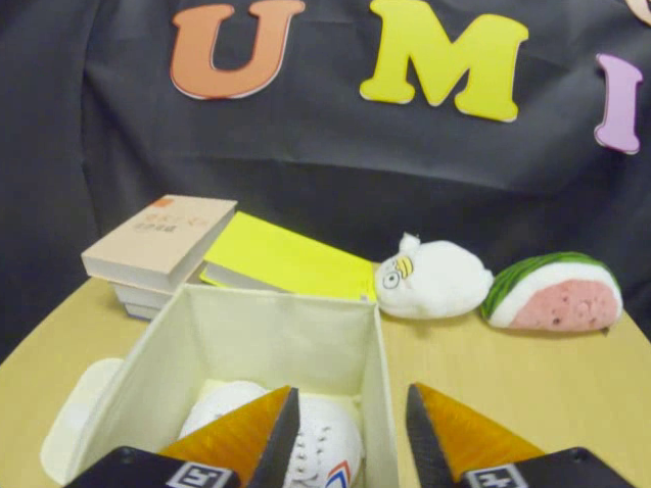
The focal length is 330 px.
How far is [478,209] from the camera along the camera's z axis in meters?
0.67

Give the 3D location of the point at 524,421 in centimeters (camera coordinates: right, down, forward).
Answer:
(23.8, 24.9, 28.9)

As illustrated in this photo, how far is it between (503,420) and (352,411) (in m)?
0.19

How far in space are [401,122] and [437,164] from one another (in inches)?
5.06

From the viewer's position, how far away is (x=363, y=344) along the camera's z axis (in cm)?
29.5

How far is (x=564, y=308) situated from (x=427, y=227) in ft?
1.20

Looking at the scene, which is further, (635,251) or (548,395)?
(635,251)

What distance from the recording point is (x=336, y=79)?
0.59 m

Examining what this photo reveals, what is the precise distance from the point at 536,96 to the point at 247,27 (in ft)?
2.11

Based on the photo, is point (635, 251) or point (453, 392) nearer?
point (453, 392)

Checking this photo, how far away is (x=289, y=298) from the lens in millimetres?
275

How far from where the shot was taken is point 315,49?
562 millimetres

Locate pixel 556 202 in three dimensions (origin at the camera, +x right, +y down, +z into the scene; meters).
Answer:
(0.537, -0.119, 0.629)

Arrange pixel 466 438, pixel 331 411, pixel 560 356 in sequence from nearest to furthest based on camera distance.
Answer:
pixel 466 438 → pixel 331 411 → pixel 560 356

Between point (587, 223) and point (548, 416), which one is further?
point (587, 223)

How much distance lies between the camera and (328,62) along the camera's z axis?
0.57 m

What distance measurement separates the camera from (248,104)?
62.4 centimetres

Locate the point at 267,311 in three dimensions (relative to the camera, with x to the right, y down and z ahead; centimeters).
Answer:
(-5.2, 6.8, 28.3)

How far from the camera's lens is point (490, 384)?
357mm

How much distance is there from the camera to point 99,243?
39.7 cm

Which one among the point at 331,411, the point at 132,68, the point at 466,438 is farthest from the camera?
the point at 132,68

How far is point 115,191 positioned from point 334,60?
24.55 inches

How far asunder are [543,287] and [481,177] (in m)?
0.33
